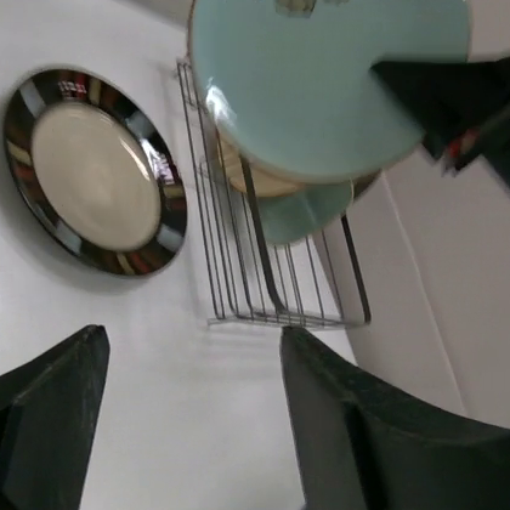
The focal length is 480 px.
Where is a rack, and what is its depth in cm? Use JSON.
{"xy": [244, 271], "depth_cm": 63.0}
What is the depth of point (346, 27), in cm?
34.0
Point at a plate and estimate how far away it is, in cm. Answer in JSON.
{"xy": [90, 162], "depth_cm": 47.2}
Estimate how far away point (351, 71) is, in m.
0.343
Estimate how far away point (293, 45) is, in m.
0.342
